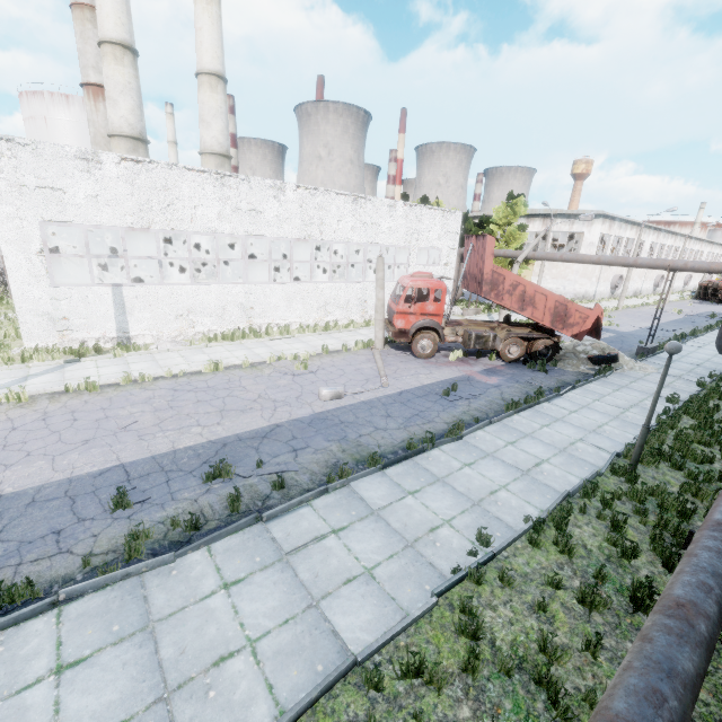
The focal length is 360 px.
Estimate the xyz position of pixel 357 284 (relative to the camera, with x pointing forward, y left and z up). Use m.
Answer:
(23.72, 0.26, 5.00)

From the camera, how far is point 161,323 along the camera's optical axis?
17344 mm

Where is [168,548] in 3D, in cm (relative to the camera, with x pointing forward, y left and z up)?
(617, 329, -321)

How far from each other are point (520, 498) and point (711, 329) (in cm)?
3436

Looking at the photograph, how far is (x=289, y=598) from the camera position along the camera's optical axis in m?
5.46

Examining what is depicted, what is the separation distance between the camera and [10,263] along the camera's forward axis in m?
13.7

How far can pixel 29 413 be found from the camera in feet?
33.6

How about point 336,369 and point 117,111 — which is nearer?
point 336,369

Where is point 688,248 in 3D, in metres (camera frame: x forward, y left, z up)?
(64.62, -58.67, 20.09)

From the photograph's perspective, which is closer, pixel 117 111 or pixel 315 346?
pixel 315 346

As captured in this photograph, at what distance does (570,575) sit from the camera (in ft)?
20.2

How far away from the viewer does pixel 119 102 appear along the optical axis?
92.8 ft

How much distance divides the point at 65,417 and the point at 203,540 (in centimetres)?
695

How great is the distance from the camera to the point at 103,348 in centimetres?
1554

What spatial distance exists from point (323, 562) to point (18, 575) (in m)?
4.64

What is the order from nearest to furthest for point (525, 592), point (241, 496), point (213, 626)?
point (213, 626), point (525, 592), point (241, 496)

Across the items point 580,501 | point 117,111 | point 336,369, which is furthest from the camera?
point 117,111

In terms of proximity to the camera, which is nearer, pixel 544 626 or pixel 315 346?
pixel 544 626

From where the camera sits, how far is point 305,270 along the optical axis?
34.1 metres

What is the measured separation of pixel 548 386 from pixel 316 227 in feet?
48.5

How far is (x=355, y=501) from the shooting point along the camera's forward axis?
7598mm

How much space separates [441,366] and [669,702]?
1369 centimetres

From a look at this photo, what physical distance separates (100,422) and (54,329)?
8019 millimetres
